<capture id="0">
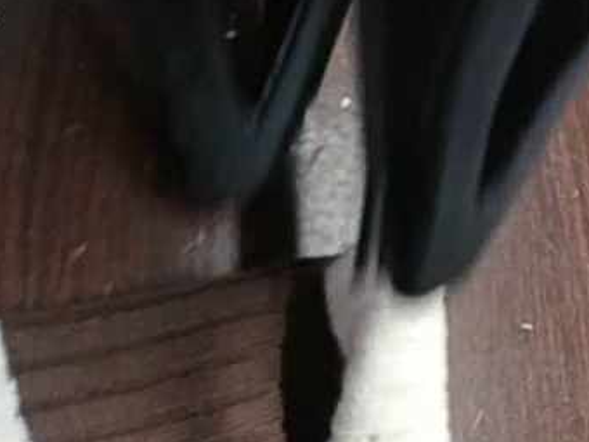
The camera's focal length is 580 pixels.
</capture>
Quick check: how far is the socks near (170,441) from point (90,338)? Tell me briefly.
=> ~21 mm
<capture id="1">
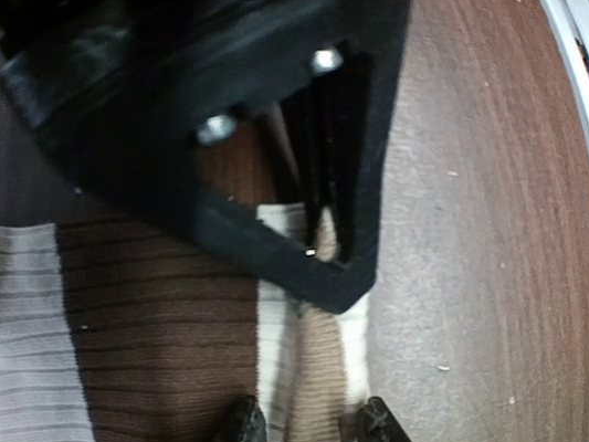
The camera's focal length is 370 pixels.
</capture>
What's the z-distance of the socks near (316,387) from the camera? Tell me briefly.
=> Looks like 97 mm.
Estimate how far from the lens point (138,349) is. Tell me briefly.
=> Estimated at 102 mm.
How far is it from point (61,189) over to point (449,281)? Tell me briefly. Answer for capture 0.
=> Just about 64 mm.
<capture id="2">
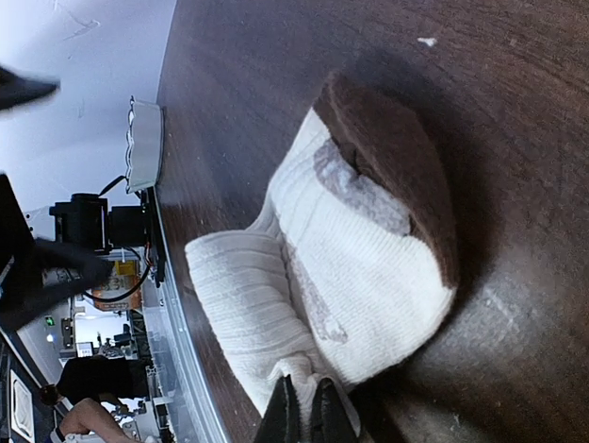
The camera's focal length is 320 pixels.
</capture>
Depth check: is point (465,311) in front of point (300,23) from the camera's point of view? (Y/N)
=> Y
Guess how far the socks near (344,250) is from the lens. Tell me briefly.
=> Approximately 78 mm.
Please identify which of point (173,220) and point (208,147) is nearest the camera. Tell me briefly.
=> point (208,147)
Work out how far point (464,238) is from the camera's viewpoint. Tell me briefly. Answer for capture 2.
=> Roughly 60 mm from the viewpoint.
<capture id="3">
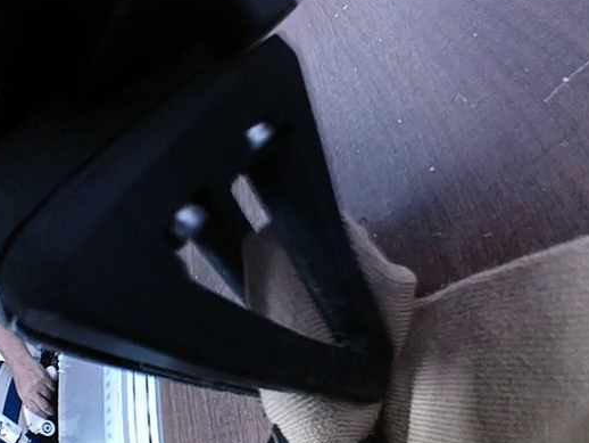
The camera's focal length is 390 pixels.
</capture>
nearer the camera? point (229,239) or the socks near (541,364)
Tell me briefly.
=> The socks near (541,364), by the look of it.
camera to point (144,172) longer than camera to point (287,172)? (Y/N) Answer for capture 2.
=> Y
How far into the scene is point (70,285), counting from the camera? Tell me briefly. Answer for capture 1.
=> 103 mm.
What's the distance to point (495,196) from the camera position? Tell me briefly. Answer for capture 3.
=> About 82 mm.
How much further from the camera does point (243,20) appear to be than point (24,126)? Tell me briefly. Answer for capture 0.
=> That's about 22 mm.
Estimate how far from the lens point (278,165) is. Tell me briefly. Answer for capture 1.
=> Roughly 114 mm from the viewpoint.
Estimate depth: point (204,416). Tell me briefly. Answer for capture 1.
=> 100 mm.
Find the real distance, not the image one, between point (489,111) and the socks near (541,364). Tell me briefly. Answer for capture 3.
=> About 63 mm apart.
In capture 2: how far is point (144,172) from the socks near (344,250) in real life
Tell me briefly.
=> Looks like 377 mm.
